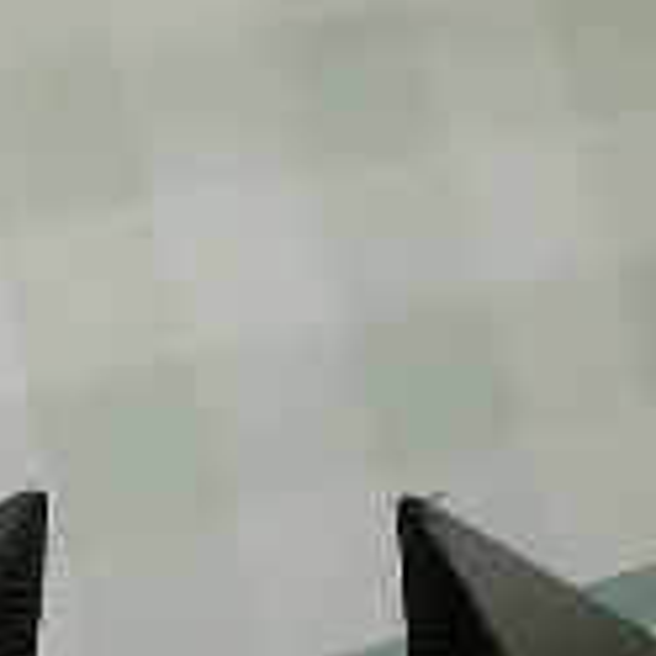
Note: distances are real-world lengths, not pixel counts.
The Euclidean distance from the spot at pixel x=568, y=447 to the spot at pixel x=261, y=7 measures 5.4 inches.
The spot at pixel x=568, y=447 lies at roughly 13.0 inches from the camera.
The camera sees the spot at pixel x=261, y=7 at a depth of 13.0 inches.
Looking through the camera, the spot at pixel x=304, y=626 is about 11.9 inches away.
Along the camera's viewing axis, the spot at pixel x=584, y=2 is 14.0 inches out.
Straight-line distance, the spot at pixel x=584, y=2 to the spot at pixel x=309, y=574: 6.8 inches.
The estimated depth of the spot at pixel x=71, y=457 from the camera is 11.6 inches.
